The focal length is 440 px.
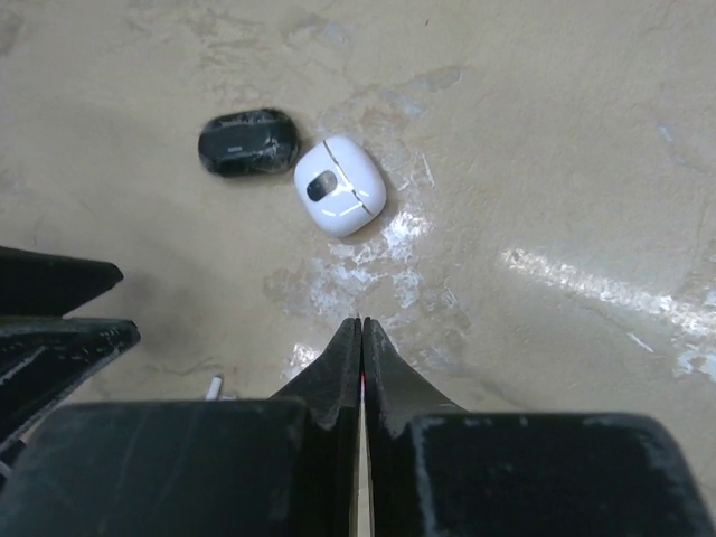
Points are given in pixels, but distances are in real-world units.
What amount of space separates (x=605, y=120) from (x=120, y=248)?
317mm

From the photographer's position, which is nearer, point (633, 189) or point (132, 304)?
point (633, 189)

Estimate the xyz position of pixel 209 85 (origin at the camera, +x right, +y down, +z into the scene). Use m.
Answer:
(-0.108, -0.131, 0.301)

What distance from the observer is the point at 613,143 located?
0.697 ft

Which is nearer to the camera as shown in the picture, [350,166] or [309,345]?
[350,166]

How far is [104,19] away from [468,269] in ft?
1.136

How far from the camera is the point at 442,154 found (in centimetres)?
24.1

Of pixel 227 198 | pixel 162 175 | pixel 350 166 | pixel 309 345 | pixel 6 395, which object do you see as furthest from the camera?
pixel 162 175

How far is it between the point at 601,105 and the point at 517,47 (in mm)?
54

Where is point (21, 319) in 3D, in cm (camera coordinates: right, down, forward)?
(-14.5, 1.8, 18.2)

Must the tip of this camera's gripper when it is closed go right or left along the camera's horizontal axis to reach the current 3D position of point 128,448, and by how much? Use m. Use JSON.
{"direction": "left", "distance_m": 0.016}

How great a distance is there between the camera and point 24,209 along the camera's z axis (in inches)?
13.94

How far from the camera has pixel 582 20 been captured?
8.76 inches

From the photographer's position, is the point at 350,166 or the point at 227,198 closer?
the point at 350,166

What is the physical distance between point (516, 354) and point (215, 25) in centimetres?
29.2

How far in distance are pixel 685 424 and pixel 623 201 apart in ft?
0.341

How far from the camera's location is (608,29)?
21.8 cm

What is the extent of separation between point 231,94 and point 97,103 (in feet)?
0.411

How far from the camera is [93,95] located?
33.9cm

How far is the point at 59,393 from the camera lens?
0.193 metres

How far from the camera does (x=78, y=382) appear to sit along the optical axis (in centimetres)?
19.8

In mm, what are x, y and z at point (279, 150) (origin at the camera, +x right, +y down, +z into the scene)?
(-50, -72, 252)

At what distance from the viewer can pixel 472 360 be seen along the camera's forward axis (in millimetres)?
225

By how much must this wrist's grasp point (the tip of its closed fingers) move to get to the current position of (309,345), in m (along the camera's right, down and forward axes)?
(-0.032, 0.023, 0.108)

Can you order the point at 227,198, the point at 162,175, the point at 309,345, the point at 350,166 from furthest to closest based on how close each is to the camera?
1. the point at 162,175
2. the point at 227,198
3. the point at 309,345
4. the point at 350,166

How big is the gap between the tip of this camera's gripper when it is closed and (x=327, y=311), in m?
0.108

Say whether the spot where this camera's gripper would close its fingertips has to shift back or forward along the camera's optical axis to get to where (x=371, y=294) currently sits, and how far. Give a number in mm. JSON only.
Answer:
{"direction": "forward", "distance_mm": 97}
